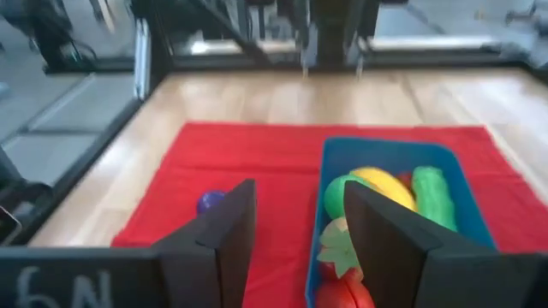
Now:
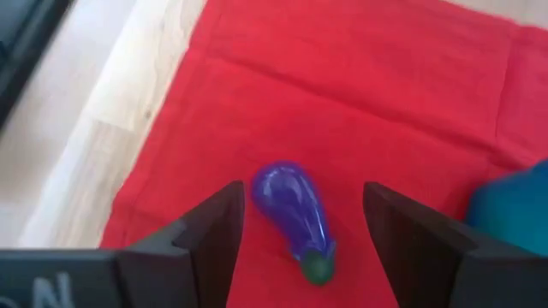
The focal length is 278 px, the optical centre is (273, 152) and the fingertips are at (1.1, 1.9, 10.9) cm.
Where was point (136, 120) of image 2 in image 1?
[129, 204]
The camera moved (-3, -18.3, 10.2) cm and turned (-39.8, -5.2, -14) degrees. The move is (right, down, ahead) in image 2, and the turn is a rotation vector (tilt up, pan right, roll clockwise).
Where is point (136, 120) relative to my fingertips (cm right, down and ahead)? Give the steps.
Match in image 1: (129, 204)
Lens distortion: small
Corrected for the turn = (129, 204) rotated by (39.8, 5.2, 14) degrees = (156, -41)
Disparity in y = -41 − 120 = -161 px
Pixels from centre = -41 − 152 = -193 px
Depth = (focal length × move down − pixels from centre × move ahead) ÷ disparity = (278 × (-18.3) − (-193) × 10.2) ÷ (-161) = (-5087.4 − (-1968.6)) ÷ (-161) = -3118.8 ÷ (-161) = 19.4 cm
Right of the camera = (x − centre x) × depth ÷ focal length = (136 − 273) × 19.4 ÷ 278 = -9.6 cm
Down from the camera = (y − centre y) × depth ÷ focal length = (120 − 152) × 19.4 ÷ 278 = -2.2 cm
Offset = (right, down, depth) − fingertips = (-9.6, -2.2, 19.4) − (1.1, 1.9, 10.9) = (-10.7, -4.1, 8.5) cm
If I closed now, would that point be between the fingertips? no
